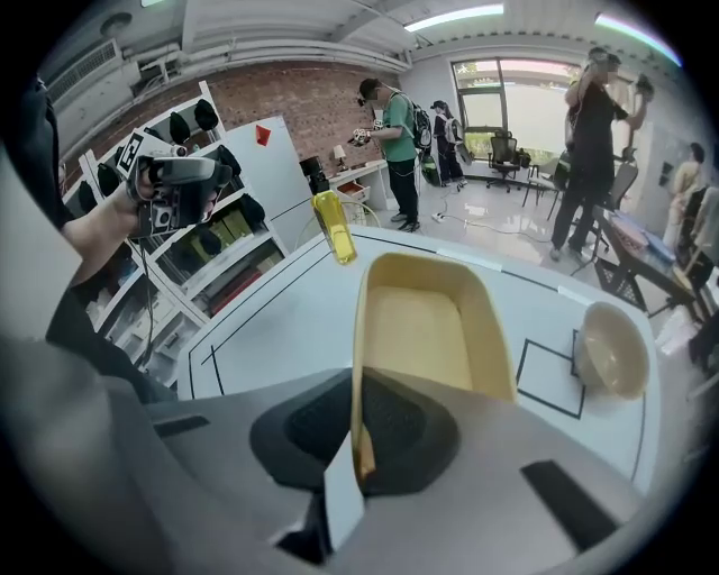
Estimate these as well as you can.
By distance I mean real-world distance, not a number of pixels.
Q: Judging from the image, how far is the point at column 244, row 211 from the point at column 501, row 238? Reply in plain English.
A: Roughly 2.59 meters.
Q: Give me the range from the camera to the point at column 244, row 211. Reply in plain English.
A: Close to 1.36 meters.
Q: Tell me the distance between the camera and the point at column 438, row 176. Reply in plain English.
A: It's roughly 1.50 meters from the lens.
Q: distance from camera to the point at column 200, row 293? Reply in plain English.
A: About 1.56 meters from the camera.
